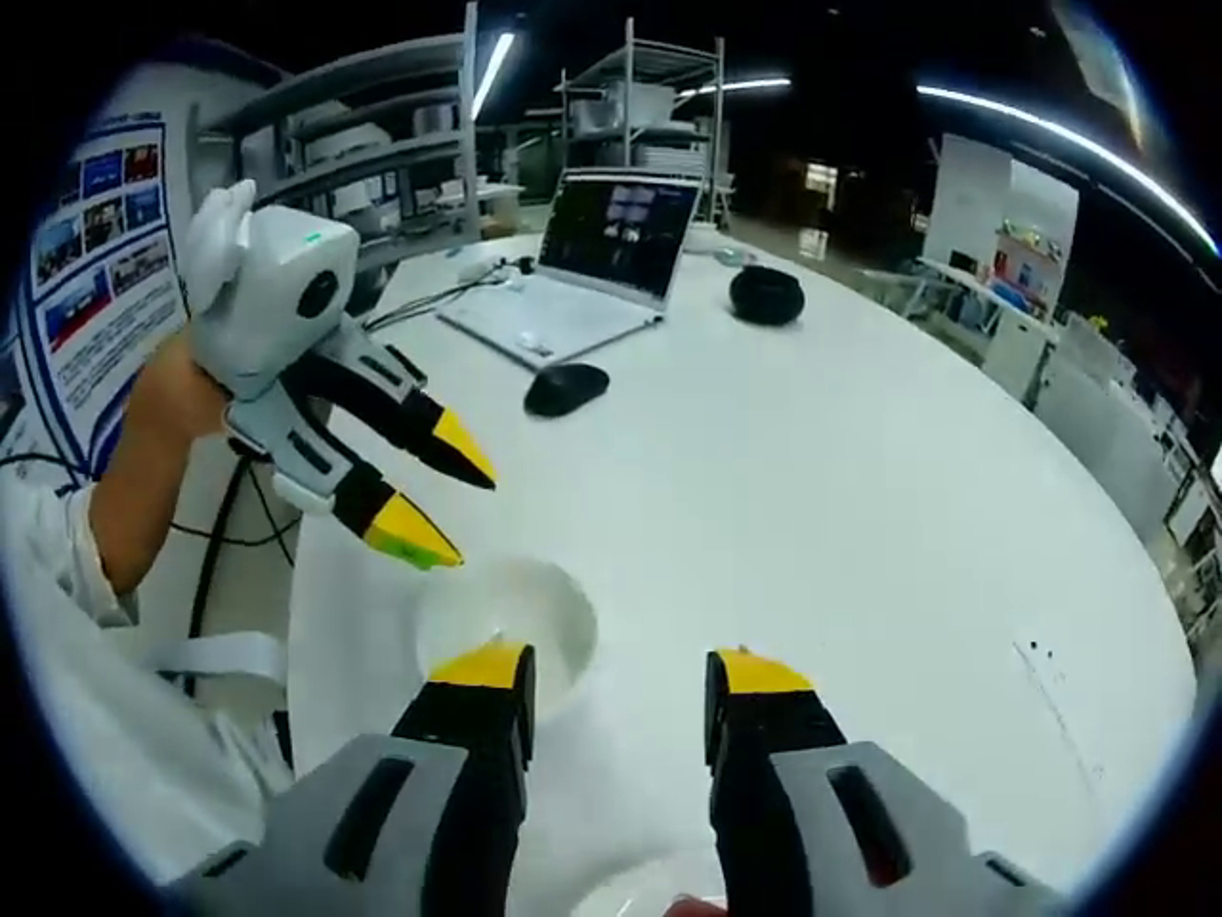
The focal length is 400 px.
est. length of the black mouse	9 centimetres
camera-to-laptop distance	68 centimetres
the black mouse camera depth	43 centimetres
